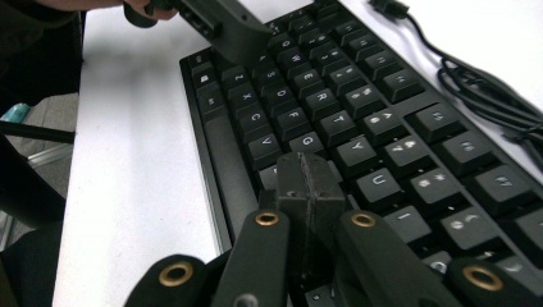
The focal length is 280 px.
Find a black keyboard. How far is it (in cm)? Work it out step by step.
Pixel: (332, 99)
Endpoints: (190, 106), (515, 163)
Size in pixels = √((515 − 190)² + (163 − 106)²) = 330 px
True size ≈ 16.8 cm
Distance = focal length × true size ÷ size in pixels = 280 × 16.8 ÷ 330 = 14.3 cm
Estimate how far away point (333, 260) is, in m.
0.08
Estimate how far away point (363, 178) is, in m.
0.12
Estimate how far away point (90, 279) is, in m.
0.14
